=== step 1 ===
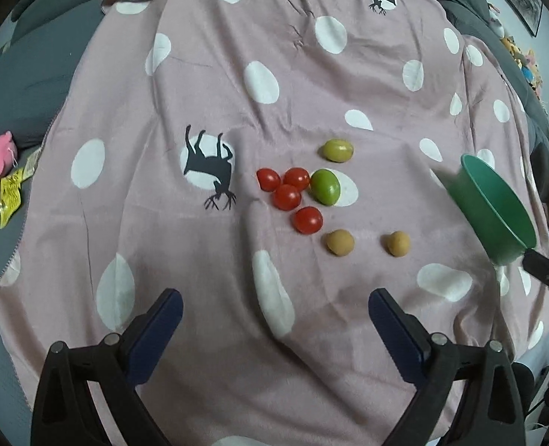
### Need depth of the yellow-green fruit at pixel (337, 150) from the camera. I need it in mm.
Looking through the camera, the yellow-green fruit at pixel (337, 150) is about 308 mm away.

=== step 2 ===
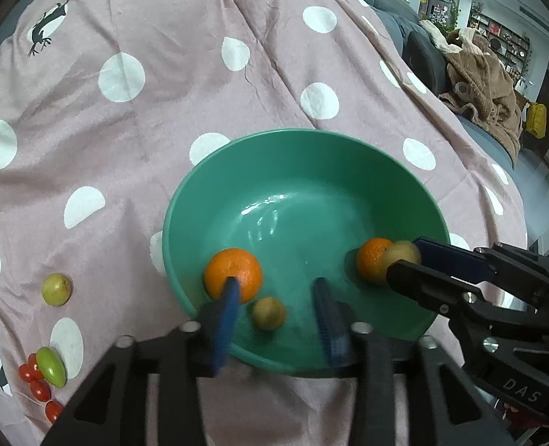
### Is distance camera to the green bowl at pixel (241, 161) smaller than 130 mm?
No.

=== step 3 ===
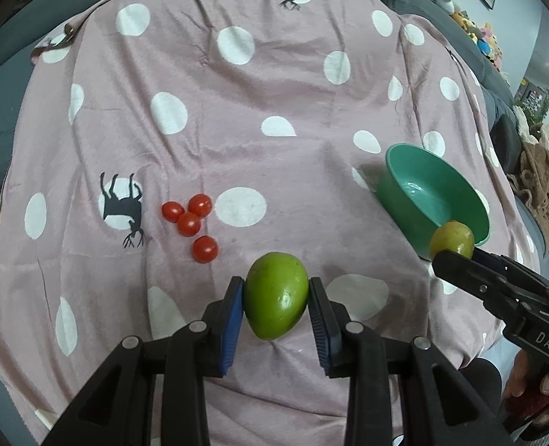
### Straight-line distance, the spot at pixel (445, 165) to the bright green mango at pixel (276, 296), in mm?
The bright green mango at pixel (276, 296) lies at a distance from the spot at pixel (445, 165) of about 405 mm.

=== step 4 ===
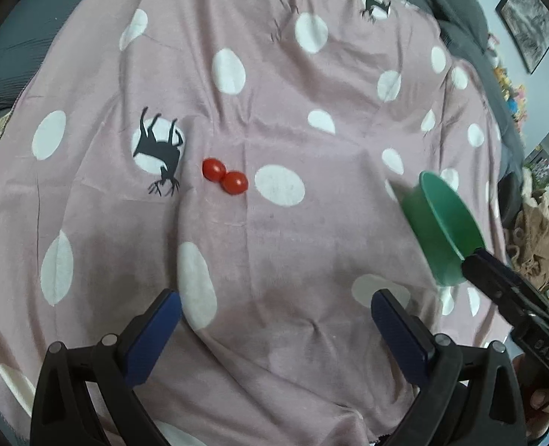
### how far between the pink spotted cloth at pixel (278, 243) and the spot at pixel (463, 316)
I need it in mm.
As the crow flies, the pink spotted cloth at pixel (278, 243) to the spot at pixel (463, 316) is 359 mm.

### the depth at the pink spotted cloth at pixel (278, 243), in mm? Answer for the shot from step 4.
As far as I can tell, the pink spotted cloth at pixel (278, 243) is 240 mm from the camera.

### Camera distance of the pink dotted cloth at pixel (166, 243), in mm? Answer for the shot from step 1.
From the lens, the pink dotted cloth at pixel (166, 243) is about 197 mm away.

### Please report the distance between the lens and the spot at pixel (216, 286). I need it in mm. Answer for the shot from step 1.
The spot at pixel (216, 286) appears at a camera distance of 184 mm.

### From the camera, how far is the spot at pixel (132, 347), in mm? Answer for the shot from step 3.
In camera coordinates, the spot at pixel (132, 347) has a depth of 61 mm.

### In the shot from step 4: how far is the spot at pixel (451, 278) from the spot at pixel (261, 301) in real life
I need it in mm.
The real-world distance between the spot at pixel (261, 301) and the spot at pixel (451, 278) is approximately 275 mm.

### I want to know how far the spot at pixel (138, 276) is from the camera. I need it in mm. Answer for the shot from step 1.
Seen from the camera, the spot at pixel (138, 276) lies at a depth of 166 mm.

